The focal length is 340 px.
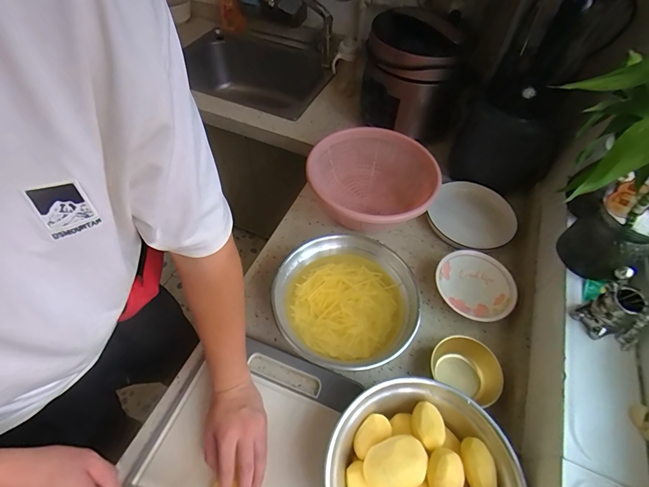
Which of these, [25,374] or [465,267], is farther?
[465,267]

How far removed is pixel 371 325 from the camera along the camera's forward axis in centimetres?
61.6

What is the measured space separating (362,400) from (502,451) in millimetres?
196

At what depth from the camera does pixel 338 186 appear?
2.792ft

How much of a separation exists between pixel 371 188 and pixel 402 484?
62.7 centimetres

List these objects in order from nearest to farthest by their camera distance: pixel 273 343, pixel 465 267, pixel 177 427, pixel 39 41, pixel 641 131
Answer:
pixel 39 41 → pixel 641 131 → pixel 177 427 → pixel 273 343 → pixel 465 267

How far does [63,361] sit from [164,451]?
0.24m

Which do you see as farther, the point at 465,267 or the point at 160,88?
the point at 465,267

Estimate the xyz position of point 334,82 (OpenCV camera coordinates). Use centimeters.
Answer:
(3.1, -51.5, 108.1)

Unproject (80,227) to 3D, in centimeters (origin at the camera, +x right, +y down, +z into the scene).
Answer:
(-19.7, -1.3, 27.5)

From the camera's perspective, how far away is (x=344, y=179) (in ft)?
2.93

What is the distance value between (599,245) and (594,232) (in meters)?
0.02

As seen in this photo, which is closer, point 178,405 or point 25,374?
point 25,374

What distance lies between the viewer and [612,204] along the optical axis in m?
0.50

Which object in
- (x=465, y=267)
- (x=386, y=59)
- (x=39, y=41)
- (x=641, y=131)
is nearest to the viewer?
(x=39, y=41)

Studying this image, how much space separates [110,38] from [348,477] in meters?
0.56

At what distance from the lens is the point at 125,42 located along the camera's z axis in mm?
218

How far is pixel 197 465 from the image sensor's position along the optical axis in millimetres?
505

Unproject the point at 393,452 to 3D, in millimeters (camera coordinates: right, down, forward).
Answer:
(93, 283, 460)

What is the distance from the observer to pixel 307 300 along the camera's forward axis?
2.073ft

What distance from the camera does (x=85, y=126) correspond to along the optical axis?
233 mm

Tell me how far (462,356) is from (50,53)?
65.7 cm

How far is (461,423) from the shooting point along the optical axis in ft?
1.67
